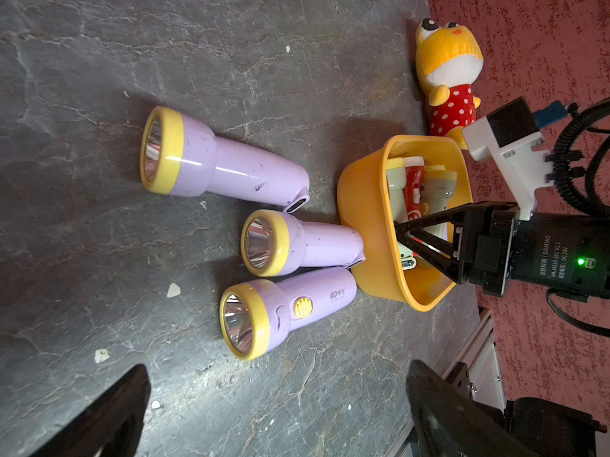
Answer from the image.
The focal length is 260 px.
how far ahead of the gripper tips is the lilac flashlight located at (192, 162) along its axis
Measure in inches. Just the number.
3.1
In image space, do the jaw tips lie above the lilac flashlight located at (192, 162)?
no
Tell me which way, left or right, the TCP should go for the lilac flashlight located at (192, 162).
left
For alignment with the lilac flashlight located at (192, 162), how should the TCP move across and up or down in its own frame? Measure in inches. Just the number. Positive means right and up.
-1.8, 2.1
